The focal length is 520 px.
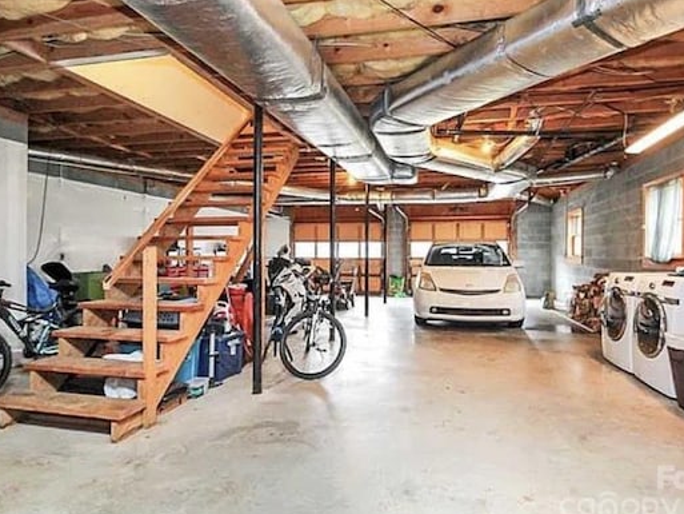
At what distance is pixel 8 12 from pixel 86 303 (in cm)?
189

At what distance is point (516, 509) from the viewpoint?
204cm

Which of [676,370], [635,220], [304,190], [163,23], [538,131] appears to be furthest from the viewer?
[304,190]

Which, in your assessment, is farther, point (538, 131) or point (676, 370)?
point (538, 131)

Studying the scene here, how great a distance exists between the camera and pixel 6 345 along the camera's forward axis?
3.86 metres

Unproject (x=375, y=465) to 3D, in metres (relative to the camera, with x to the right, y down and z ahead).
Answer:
(0.16, 1.00, 2.49)

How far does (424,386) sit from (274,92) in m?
2.36

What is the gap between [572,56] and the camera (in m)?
2.52

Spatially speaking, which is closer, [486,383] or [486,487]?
[486,487]

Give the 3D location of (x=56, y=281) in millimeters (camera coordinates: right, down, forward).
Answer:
(-3274, 278, 6176)

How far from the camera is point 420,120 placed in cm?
385

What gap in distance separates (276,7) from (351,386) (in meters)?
2.67

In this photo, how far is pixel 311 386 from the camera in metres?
4.00

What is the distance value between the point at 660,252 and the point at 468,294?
217cm

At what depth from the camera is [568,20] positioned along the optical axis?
2.25 metres

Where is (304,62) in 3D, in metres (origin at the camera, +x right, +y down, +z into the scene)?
(-0.20, -1.05, 2.84)

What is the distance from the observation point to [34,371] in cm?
338

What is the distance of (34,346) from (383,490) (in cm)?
398

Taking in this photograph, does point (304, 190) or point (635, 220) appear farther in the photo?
point (304, 190)

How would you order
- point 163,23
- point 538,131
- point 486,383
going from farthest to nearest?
point 538,131, point 486,383, point 163,23

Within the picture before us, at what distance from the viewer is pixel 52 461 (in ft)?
8.56

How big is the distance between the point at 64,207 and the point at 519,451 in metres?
6.48

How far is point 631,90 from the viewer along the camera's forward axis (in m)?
4.20
